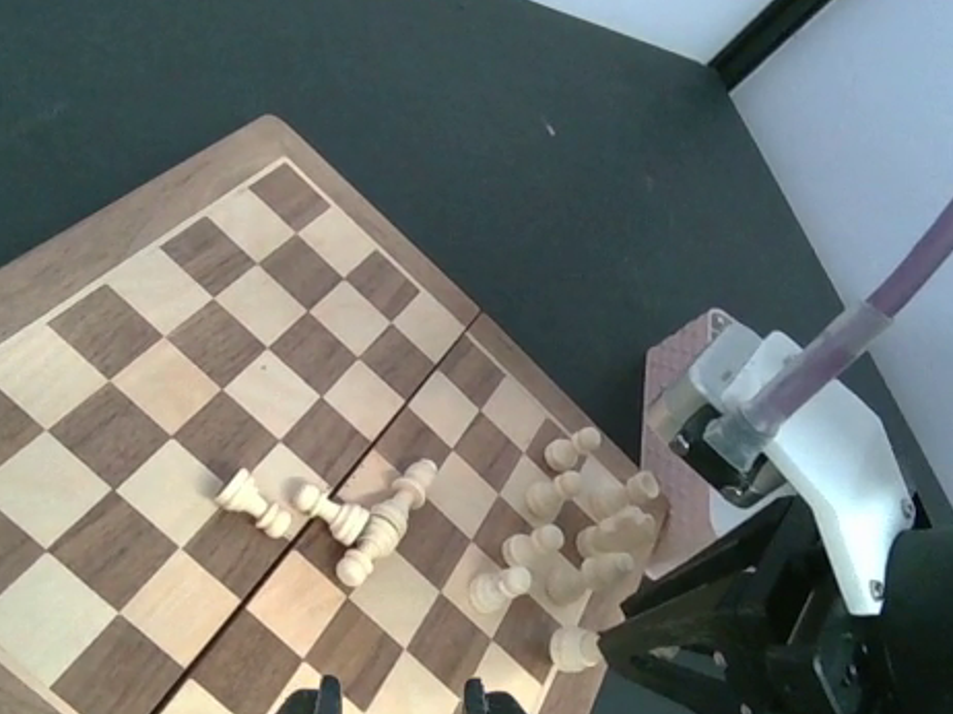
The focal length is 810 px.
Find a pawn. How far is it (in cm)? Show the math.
Pixel: (494, 591)
Endpoints: (469, 597), (532, 585)
Span in pixels = √((532 − 469)² + (597 − 585)²) = 64 px
Actual span ≈ 2.7 cm
Distance = focal length × actual span ÷ span in pixels = 810 × 2.7 ÷ 64 = 34.2 cm
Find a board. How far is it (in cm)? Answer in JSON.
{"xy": [403, 638], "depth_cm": 30.8}
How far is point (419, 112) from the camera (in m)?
0.50
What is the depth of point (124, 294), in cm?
30.9
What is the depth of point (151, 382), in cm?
29.9
